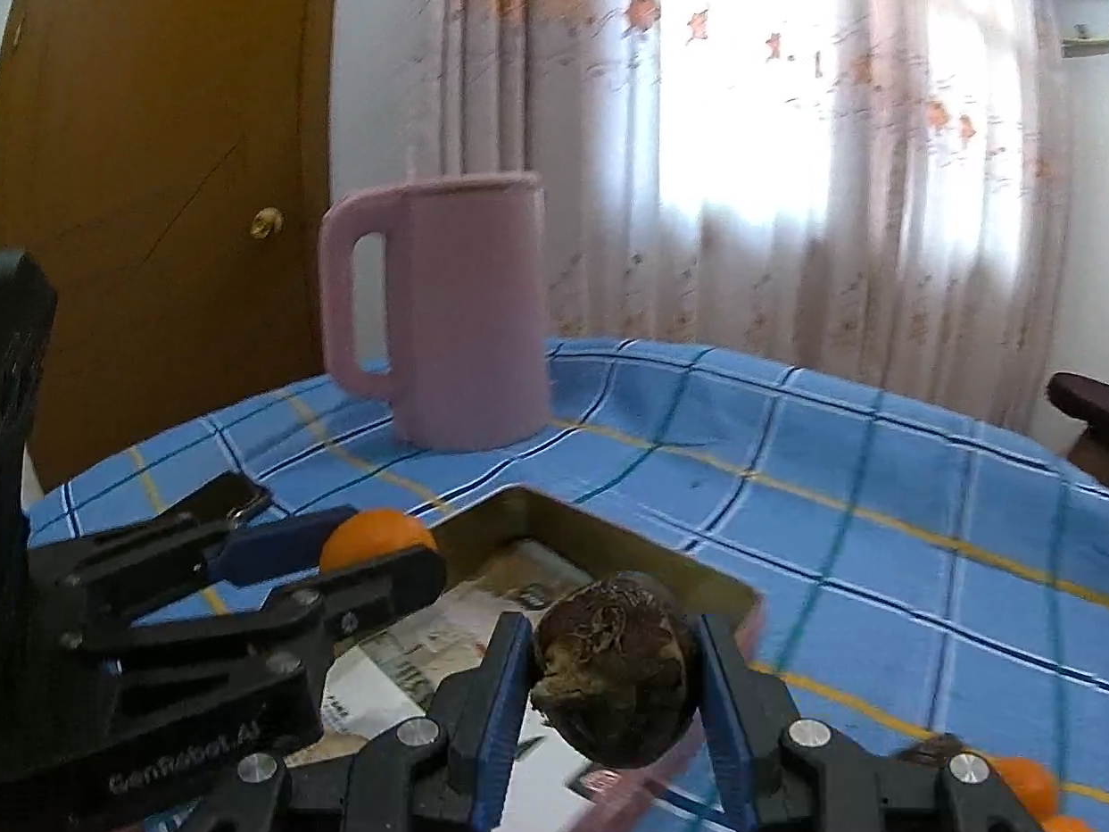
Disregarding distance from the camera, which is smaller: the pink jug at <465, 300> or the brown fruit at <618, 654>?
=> the brown fruit
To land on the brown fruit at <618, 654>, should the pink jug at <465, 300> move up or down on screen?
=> down
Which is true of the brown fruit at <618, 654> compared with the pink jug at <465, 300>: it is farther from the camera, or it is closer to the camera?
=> closer
